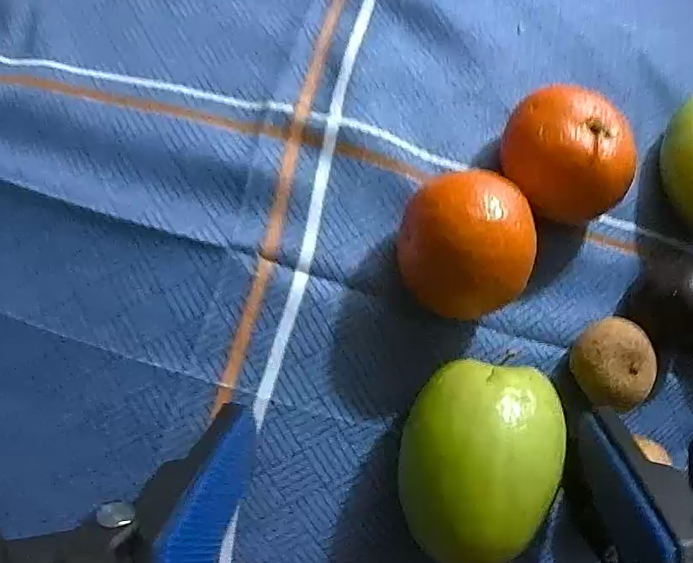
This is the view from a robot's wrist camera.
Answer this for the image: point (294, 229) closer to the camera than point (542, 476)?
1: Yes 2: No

2

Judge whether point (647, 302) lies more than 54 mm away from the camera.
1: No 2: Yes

2

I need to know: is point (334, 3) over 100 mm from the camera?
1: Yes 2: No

1

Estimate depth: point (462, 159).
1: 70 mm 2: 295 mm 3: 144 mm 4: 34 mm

3

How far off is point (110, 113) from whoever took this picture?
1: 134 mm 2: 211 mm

1

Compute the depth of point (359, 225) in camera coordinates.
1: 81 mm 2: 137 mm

2

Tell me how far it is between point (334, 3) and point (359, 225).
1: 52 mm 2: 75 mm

2

